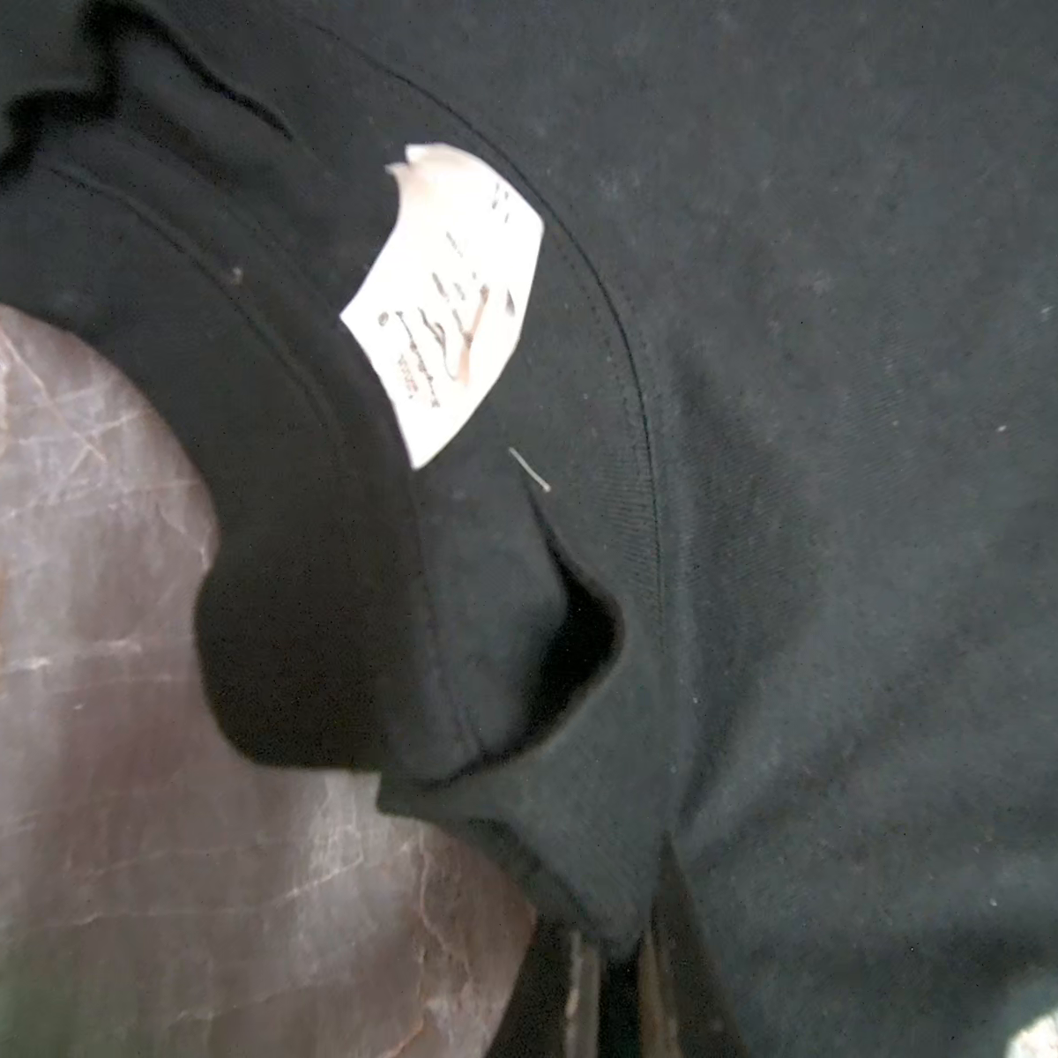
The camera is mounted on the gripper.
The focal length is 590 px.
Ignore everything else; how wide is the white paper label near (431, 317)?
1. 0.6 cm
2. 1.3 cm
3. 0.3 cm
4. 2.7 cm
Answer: 4
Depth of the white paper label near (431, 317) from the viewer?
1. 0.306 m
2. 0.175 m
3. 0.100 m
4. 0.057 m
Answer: 3
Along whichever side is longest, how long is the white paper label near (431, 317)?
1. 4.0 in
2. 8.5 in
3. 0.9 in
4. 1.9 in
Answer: 4
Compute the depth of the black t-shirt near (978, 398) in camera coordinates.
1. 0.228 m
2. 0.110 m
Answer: 2
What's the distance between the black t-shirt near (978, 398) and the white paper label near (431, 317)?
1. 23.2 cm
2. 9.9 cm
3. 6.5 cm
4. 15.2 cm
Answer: 2
